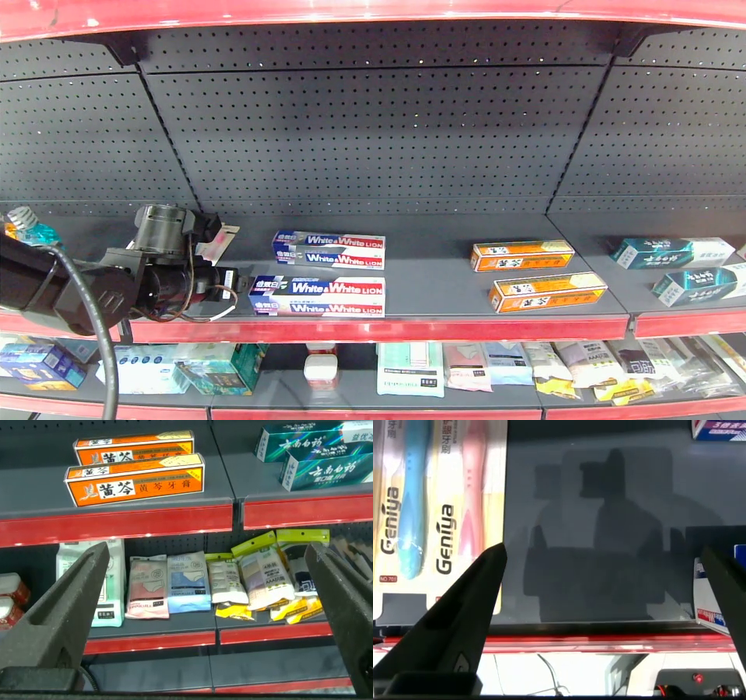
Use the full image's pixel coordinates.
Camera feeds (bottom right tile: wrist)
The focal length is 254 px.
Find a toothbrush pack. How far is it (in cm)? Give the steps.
Position in the image: (416, 512)
Edges: (380, 504), (429, 507)
Span in the image = sqrt((429 - 380)^2 + (507 - 504)^2) = 49 px
Actual span: about 3.8 cm
Distance = focal length * actual span / span in the image = 254 * 3.8 / 49 = 19.7 cm
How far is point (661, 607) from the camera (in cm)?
17.1
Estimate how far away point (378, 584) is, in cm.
18.6
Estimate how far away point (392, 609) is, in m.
0.187
